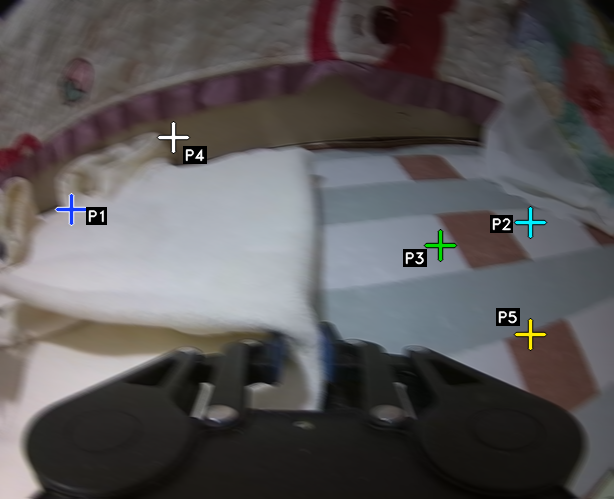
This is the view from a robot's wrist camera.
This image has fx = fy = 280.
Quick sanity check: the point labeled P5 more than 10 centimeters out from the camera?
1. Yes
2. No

1. Yes

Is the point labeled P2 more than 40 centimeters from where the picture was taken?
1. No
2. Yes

1. No

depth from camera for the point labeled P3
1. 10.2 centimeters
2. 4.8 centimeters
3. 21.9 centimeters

3. 21.9 centimeters

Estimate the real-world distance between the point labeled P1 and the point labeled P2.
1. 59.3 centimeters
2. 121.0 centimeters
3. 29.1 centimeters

1. 59.3 centimeters

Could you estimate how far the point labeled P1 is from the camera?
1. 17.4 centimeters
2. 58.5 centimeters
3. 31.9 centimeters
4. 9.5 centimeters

3. 31.9 centimeters

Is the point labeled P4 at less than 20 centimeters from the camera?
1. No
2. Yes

1. No

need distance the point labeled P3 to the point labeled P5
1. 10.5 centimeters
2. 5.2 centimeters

1. 10.5 centimeters

